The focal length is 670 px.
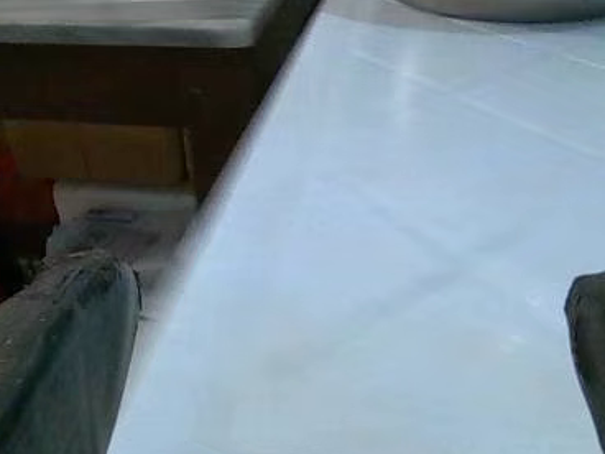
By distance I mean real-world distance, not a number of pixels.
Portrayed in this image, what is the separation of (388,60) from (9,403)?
404 mm

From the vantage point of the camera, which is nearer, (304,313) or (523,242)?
(304,313)

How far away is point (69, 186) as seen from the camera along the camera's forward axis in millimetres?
1184

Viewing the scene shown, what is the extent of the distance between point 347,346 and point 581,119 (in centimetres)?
21.9

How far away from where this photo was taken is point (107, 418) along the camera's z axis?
89 mm

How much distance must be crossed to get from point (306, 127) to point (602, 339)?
0.260 m

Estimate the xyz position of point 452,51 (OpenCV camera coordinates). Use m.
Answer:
(0.099, -0.116, 0.450)

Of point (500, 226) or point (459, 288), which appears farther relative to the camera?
point (500, 226)

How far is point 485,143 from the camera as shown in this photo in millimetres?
321

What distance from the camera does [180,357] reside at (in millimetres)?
193

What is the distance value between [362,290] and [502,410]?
0.203 ft

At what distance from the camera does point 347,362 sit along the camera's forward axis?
0.191m

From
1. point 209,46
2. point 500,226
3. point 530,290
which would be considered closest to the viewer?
point 530,290

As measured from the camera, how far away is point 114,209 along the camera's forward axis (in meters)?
1.160

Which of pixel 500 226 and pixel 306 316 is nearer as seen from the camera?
pixel 306 316

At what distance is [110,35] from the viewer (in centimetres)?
51.5

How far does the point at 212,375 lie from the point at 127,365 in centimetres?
9.0

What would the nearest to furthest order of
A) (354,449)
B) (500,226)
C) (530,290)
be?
(354,449)
(530,290)
(500,226)

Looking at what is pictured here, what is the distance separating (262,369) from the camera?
189 mm

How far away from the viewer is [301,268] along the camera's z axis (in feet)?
0.763

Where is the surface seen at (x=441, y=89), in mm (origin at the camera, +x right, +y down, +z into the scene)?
(79, -78, 387)

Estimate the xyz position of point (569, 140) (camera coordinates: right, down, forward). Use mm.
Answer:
(128, -41, 325)
